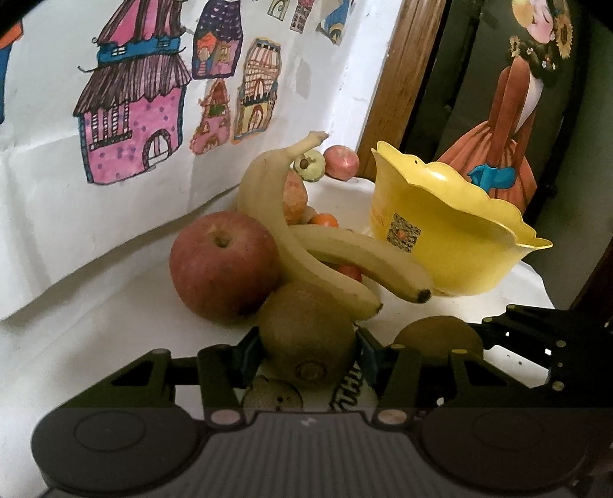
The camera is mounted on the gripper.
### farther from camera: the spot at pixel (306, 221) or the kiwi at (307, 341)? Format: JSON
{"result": "spot at pixel (306, 221)"}

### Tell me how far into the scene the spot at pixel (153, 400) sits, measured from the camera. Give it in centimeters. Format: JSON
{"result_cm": 6.0}

